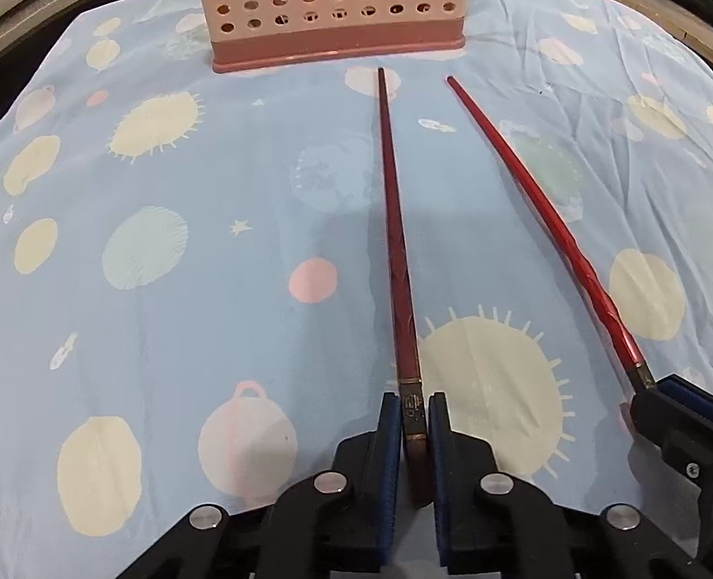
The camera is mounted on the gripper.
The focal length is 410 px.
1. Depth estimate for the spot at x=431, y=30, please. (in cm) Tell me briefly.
24.1 cm or so.
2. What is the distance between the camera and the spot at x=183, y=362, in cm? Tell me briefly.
About 14.2 cm from the camera.
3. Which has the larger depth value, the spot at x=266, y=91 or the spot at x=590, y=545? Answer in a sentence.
The spot at x=266, y=91, it's more distant.
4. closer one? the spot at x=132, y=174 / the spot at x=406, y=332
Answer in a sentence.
The spot at x=406, y=332 is the nearer one.
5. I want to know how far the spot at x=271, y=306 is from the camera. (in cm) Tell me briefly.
15.3 cm from the camera.
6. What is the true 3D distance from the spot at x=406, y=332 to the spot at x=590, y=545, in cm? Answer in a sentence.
The distance is about 9.4 cm.
